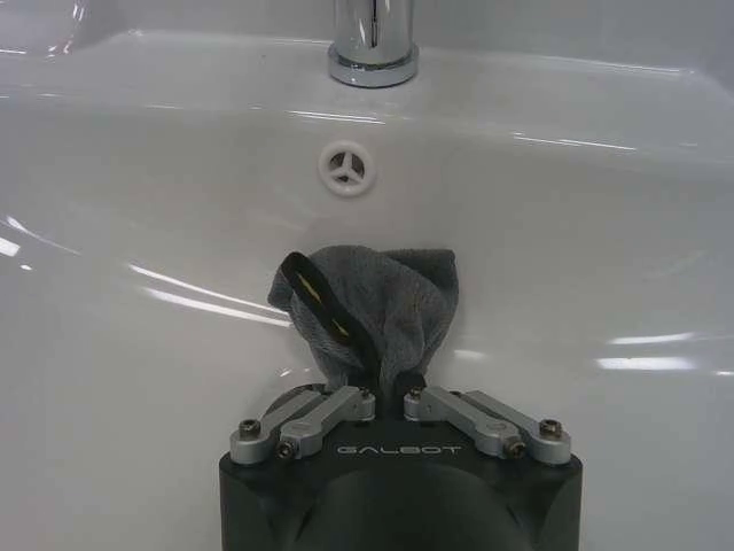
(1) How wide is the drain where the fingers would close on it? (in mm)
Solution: About 29 mm
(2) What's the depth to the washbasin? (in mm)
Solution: About 247 mm
